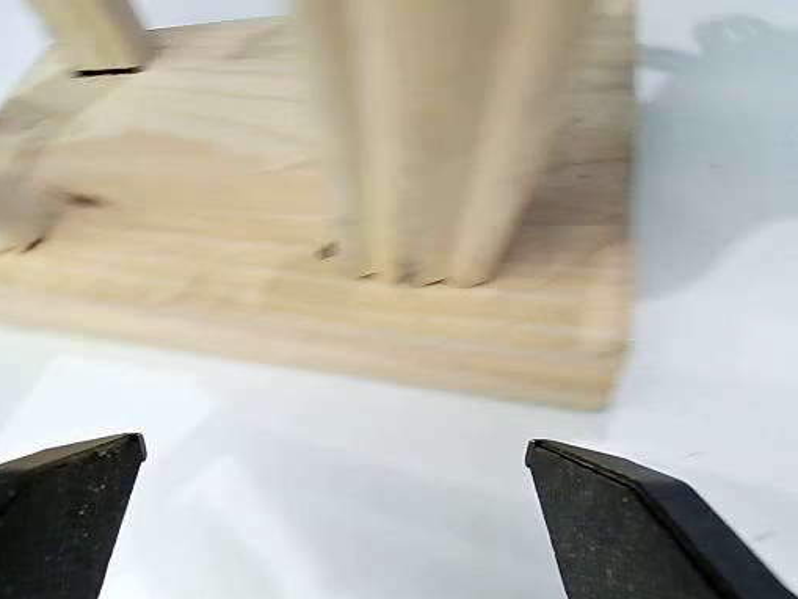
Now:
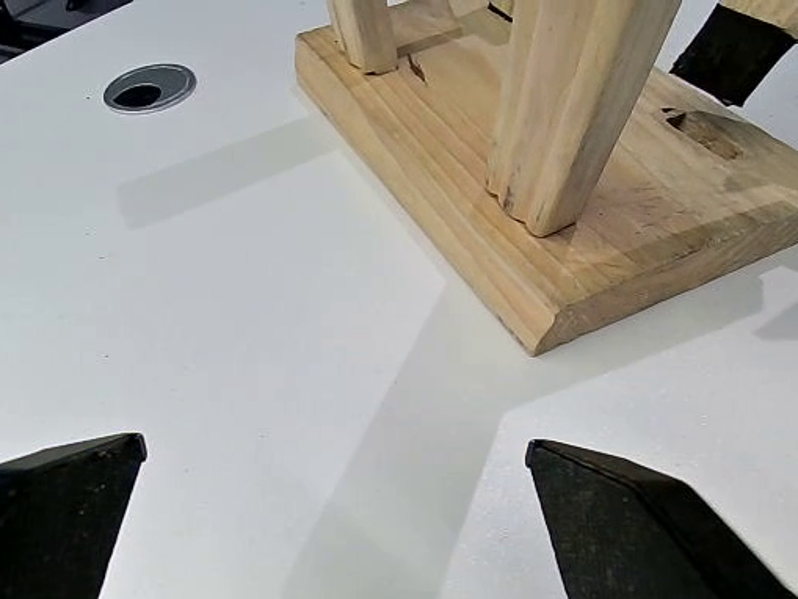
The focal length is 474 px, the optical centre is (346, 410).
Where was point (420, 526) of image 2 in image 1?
out of view
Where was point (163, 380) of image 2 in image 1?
out of view
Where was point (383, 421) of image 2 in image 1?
out of view
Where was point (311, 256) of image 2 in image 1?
out of view
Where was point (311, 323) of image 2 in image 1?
out of view
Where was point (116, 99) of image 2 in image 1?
out of view
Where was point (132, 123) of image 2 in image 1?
out of view
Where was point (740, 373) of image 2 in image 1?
[459, 409]
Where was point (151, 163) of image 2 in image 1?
out of view
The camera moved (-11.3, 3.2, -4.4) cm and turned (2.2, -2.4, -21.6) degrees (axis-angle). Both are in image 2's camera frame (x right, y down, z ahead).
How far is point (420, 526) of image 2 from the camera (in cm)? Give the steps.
Same point in image 1: out of view, so can't triangulate
Depth ≈ 15.7 cm
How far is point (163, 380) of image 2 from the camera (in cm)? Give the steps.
Same point in image 1: out of view, so can't triangulate
Depth ≈ 19.1 cm
